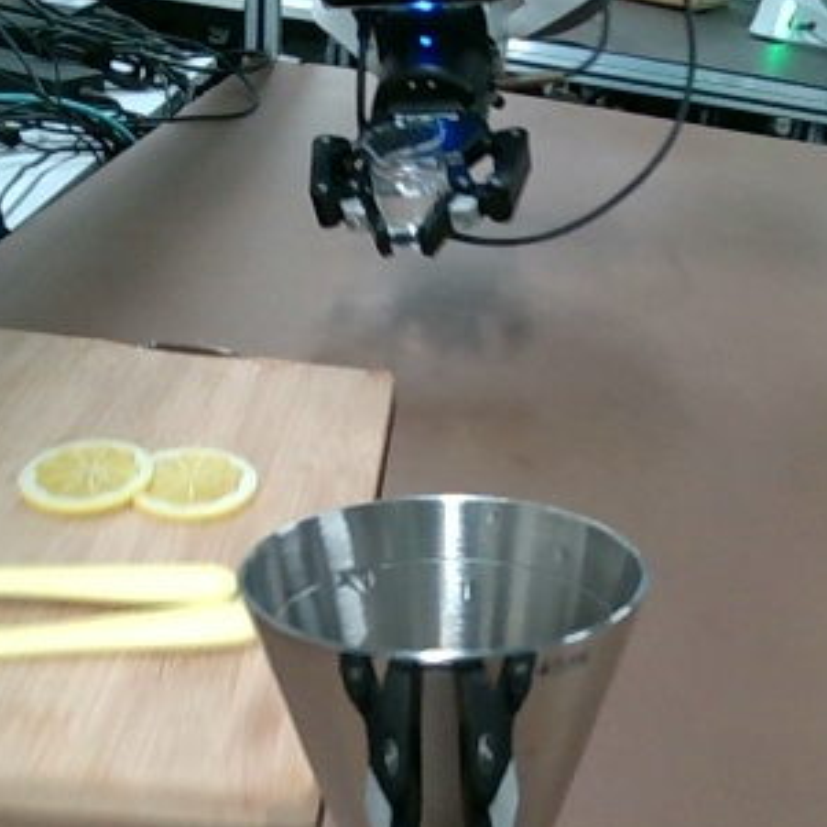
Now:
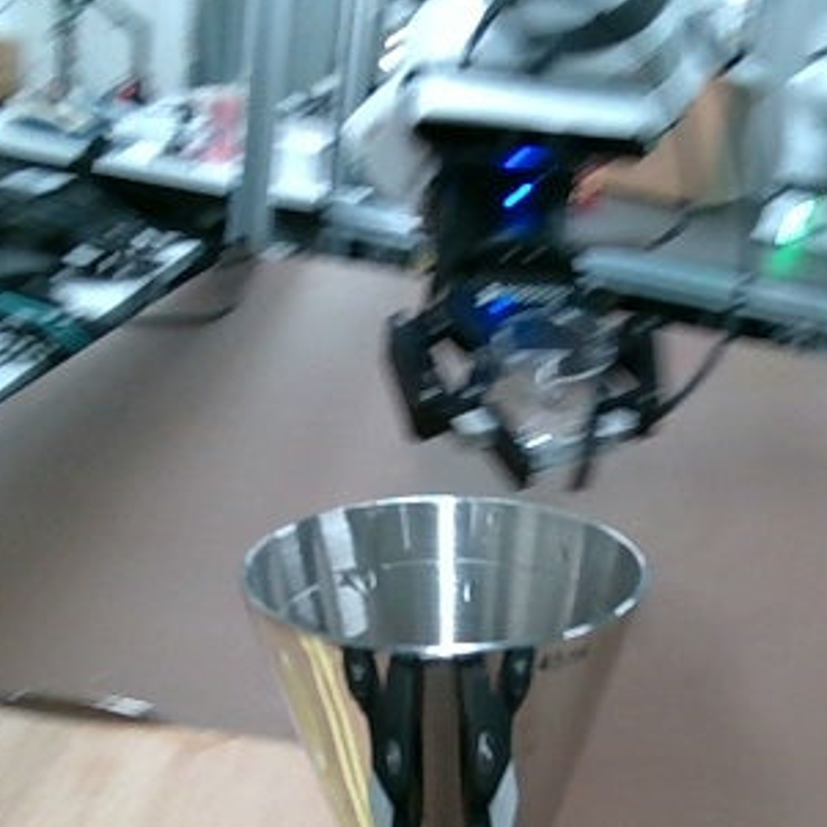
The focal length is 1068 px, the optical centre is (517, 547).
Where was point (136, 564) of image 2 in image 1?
[213, 280]
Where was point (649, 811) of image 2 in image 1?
[583, 416]
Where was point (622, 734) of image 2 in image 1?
[568, 377]
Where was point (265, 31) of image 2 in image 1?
out of view
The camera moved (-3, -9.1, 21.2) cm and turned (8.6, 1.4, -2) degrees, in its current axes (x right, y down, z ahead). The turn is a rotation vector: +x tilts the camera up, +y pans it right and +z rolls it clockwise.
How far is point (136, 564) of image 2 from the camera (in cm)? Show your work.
In image 1: (213, 280)
Lens distortion: small
With the camera's turn undone = (213, 280) rotated by (-8.6, -1.4, 2) degrees = (200, 433)
Parallax in y = 433 − 564 = -131 px
Pixels from centre = 433 − 547 = -114 px
Depth = (focal length × move down − pixels from centre × move ahead) / parallax = (1068 × (-9.1) − (-114) × 21.2) / (-131) = (-9718.8 − (-2416.8)) / (-131) = -7302 / (-131) = 55.7 cm
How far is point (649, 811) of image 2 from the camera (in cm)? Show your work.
In image 1: (583, 416)
Lens distortion: small
With the camera's turn undone = (583, 416) rotated by (-8.6, -1.4, 2) degrees = (558, 579)
Parallax in y = 579 − 811 = -232 px
Pixels from centre = 579 − 547 = 32 px
Depth = (focal length × move down − pixels from centre × move ahead) / parallax = (1068 × (-9.1) − 32 × 21.2) / (-232) = (-9718.8 − 678.4) / (-232) = -10397.2 / (-232) = 44.8 cm
